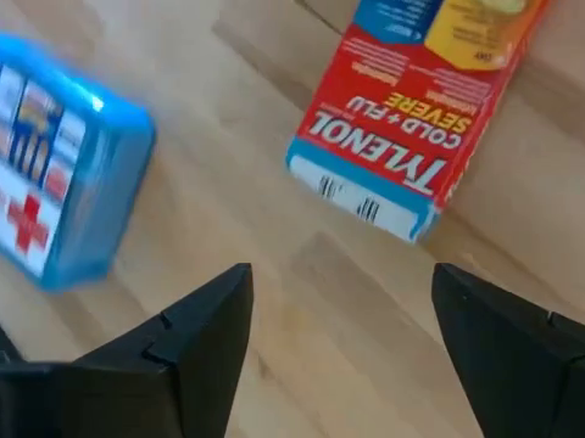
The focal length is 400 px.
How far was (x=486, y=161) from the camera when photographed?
0.186m

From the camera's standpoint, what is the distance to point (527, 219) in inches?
7.08

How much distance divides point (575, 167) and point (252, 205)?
0.170 metres

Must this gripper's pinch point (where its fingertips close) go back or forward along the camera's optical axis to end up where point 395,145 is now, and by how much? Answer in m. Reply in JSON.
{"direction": "forward", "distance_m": 0.068}

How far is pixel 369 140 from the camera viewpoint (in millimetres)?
181

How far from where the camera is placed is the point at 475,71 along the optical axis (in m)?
0.163

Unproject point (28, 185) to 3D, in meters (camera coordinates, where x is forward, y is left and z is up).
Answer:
(0.269, 0.174, 0.022)

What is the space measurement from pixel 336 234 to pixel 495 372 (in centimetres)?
15.0

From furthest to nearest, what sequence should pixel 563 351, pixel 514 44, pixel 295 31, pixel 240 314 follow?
pixel 295 31 → pixel 514 44 → pixel 240 314 → pixel 563 351

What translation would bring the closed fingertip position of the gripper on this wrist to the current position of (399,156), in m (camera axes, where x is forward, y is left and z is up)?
(0.066, -0.031, 0.046)

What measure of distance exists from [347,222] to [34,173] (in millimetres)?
206

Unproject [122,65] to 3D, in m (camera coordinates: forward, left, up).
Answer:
(0.286, 0.120, 0.109)

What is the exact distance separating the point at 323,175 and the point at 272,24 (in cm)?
10.6

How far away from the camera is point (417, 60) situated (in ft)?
0.571

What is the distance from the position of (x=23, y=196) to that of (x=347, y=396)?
24.6 centimetres

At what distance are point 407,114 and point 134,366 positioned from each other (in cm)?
15.5

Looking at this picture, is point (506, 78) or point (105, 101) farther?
point (105, 101)

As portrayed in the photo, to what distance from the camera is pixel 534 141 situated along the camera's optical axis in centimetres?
17.6

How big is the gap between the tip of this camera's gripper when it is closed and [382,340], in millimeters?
122

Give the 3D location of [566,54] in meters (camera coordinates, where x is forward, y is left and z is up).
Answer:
(0.168, -0.123, 0.074)

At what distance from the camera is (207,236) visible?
262 millimetres

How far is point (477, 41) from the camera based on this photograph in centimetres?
16.4

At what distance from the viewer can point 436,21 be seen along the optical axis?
17.1cm

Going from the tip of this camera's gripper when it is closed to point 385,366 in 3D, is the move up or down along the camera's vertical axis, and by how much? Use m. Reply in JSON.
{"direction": "down", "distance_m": 0.063}

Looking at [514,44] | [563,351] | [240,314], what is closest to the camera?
[563,351]

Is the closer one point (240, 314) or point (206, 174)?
point (240, 314)
